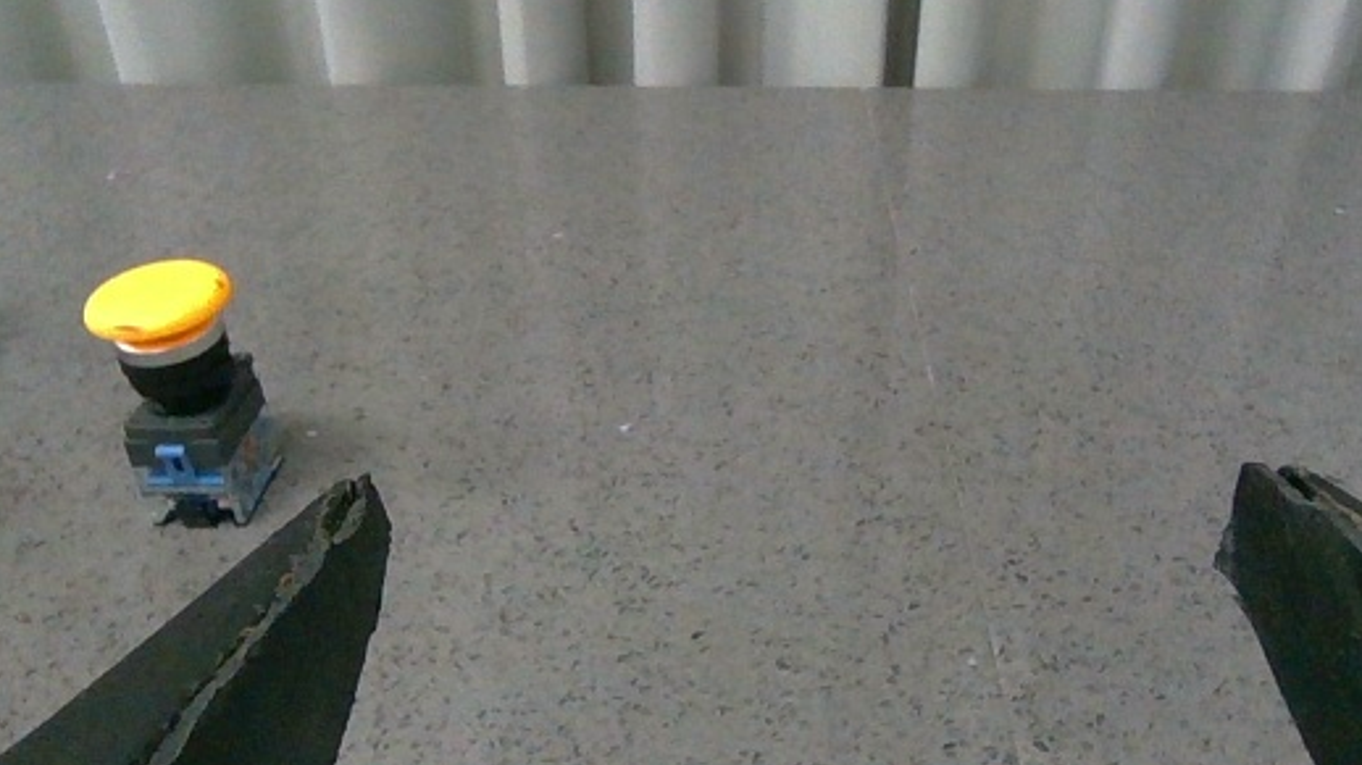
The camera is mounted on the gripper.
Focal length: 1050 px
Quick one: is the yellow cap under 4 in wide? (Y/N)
Y
